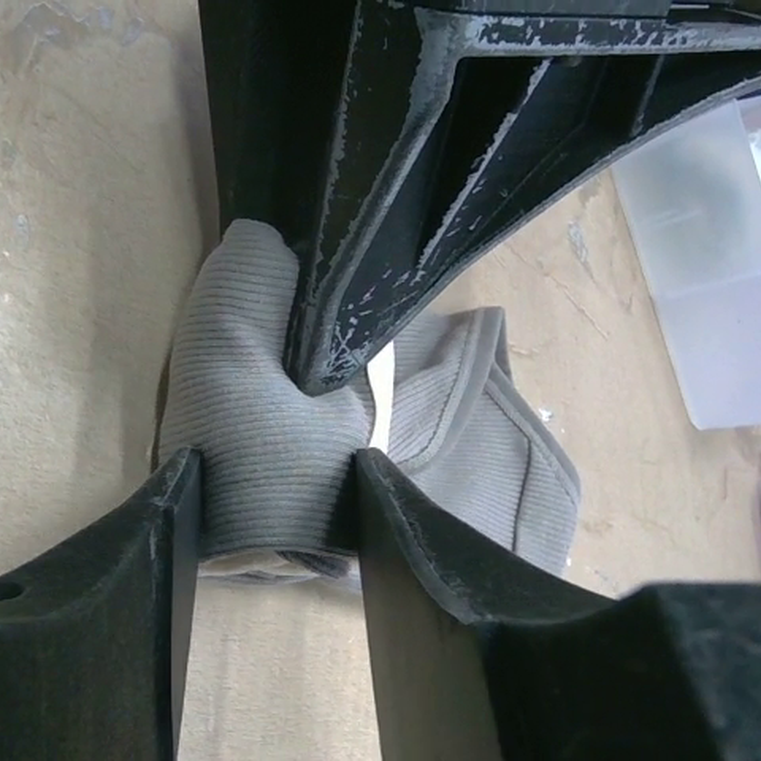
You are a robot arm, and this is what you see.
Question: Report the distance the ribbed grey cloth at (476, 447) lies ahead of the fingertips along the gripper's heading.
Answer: 0.034 m

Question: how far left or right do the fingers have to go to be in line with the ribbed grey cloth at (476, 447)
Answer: right 0.059 m

